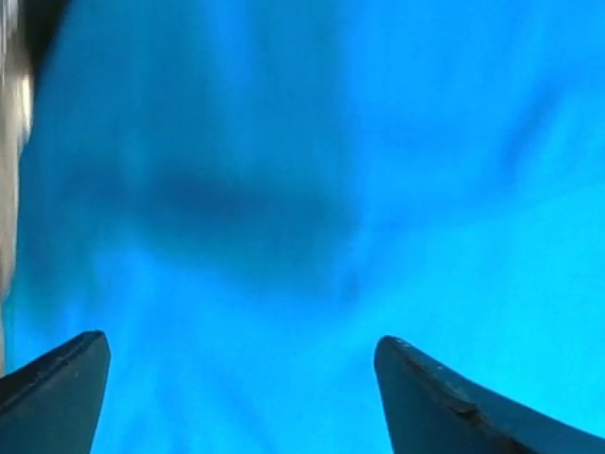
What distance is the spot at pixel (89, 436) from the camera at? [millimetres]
124 millimetres
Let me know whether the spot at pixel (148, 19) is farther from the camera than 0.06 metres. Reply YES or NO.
YES
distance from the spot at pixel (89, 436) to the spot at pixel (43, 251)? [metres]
0.057 metres
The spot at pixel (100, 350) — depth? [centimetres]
13.5 centimetres
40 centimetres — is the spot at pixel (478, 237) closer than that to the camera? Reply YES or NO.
YES
